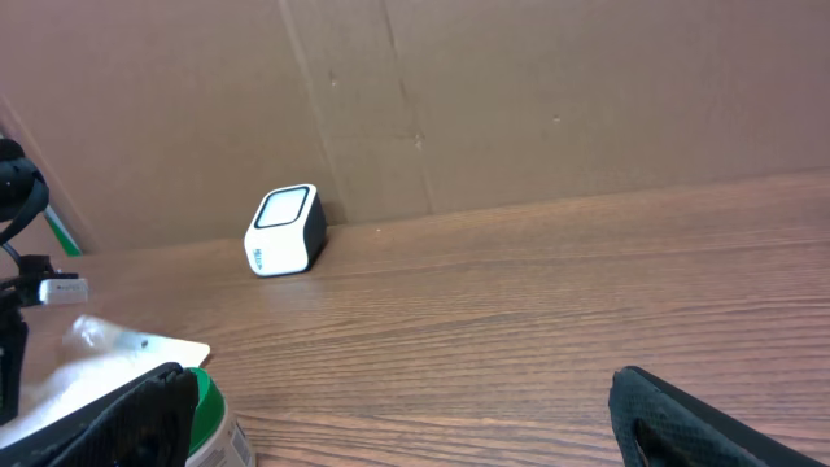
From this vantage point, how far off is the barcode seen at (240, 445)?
around 28.9 cm
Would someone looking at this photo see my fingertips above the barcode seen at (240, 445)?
yes
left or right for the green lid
left
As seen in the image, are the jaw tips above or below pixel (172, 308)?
below
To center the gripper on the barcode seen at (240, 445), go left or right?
left
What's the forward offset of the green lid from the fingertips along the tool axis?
around 11.8 cm
